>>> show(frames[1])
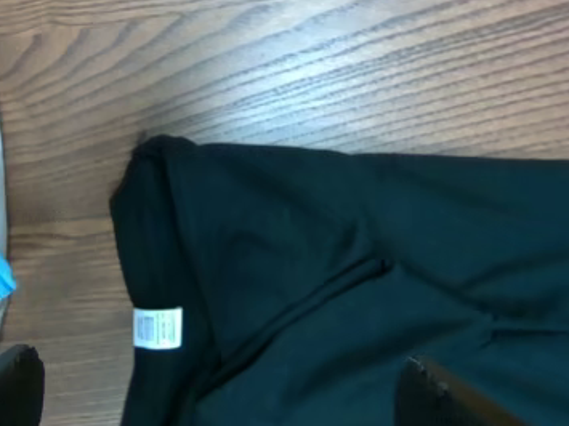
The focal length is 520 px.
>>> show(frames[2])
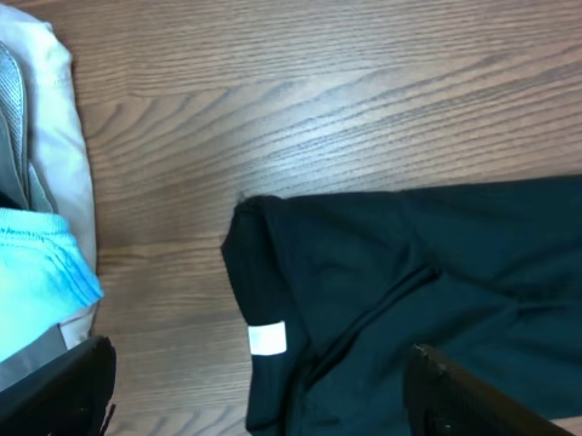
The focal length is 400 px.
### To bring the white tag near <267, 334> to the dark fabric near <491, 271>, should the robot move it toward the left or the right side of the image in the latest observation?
right

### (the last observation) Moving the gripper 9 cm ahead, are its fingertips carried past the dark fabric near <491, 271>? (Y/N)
N

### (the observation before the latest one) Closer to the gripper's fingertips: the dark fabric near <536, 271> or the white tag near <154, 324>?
white tag

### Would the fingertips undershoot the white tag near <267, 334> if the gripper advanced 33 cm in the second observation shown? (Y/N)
N

